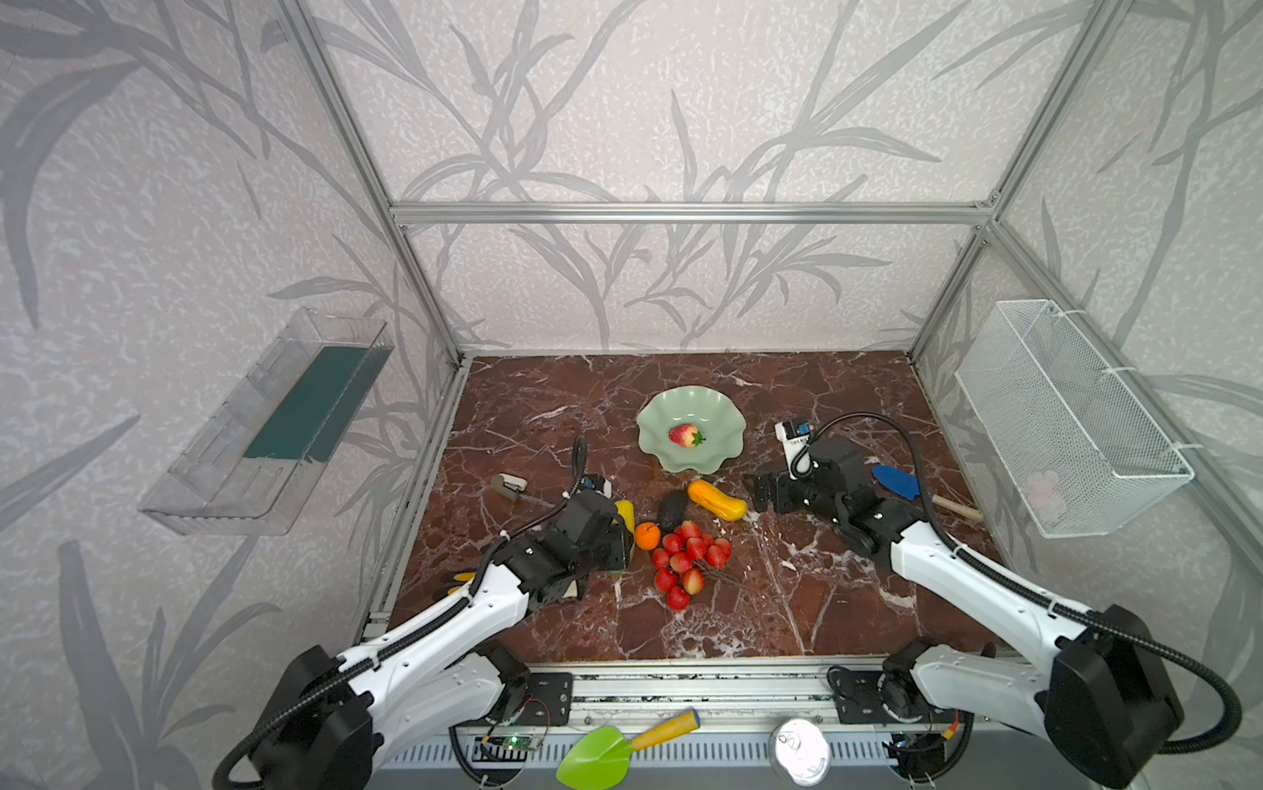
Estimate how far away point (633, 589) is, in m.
0.864
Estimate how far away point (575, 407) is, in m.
1.133
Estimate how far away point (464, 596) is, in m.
0.515
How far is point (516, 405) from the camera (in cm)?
113.8
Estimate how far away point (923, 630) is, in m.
0.826
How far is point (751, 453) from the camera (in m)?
1.053
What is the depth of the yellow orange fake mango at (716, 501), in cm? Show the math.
Edge pixels: (687, 488), (744, 514)
Real size ≈ 11.9 cm
Apparent size = √((744 − 687)² + (514 − 488)²) = 63 px
Focal length ≈ 480 px
Distance from the camera = focal length × real size / apparent size = 480 × 11.9 / 63 = 90.7 cm
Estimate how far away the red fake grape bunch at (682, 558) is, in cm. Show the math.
Edge pixels: (661, 539), (703, 577)
Real size ≈ 9.7 cm
Apparent size = √((703 − 661)² + (577 − 539)²) = 57 px
Distance from the camera = focal length × real size / apparent size = 480 × 9.7 / 57 = 81.7 cm
